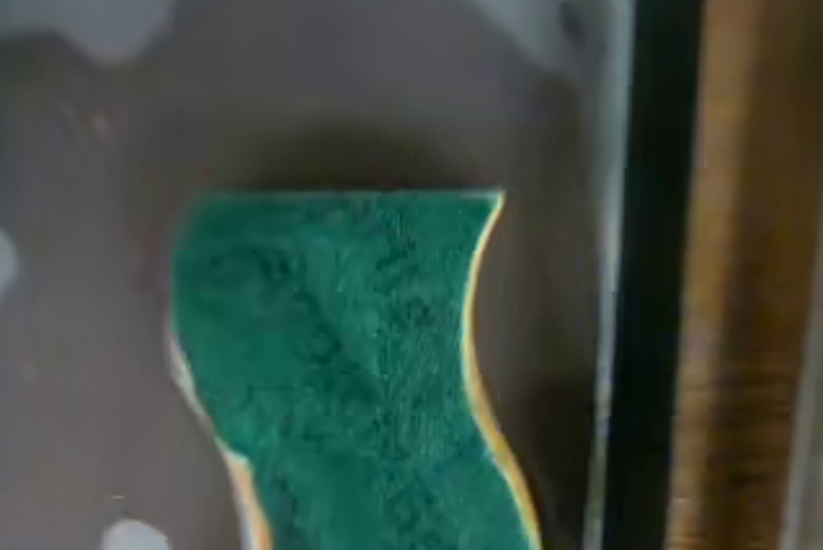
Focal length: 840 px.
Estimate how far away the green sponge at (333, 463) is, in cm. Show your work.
Actual span: about 5.8 cm
Opposite edges: (234, 475), (503, 445)
Span in the image = sqrt((503 - 234)^2 + (475 - 445)^2) = 271 px
Distance from the camera = focal length * actual span / span in the image = 840 * 5.8 / 271 = 18.0 cm
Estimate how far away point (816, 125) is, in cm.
21.8
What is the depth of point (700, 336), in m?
0.215
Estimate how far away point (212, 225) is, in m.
0.185
